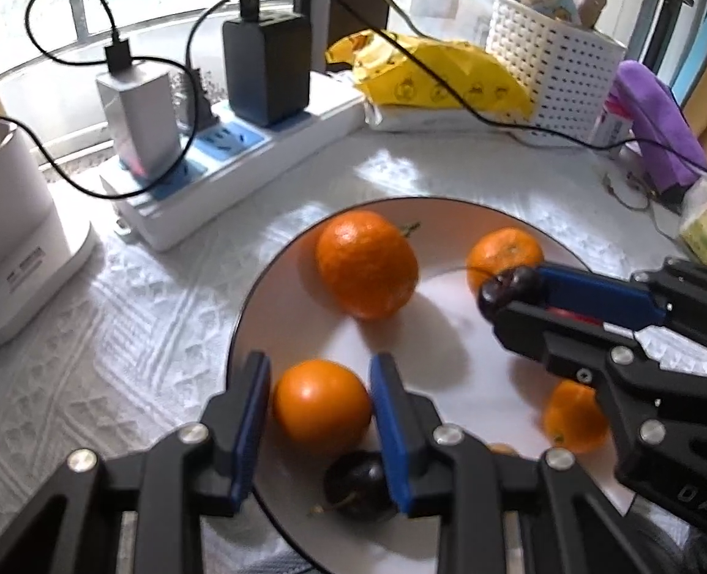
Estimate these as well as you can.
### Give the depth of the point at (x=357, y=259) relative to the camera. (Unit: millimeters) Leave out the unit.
135

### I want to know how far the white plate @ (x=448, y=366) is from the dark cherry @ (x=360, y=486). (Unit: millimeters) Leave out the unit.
70

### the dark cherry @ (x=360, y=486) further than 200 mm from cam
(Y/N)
N

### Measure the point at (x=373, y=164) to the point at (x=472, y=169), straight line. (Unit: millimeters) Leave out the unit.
73

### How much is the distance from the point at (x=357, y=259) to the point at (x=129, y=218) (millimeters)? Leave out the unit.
130

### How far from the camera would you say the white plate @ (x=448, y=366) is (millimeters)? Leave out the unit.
153

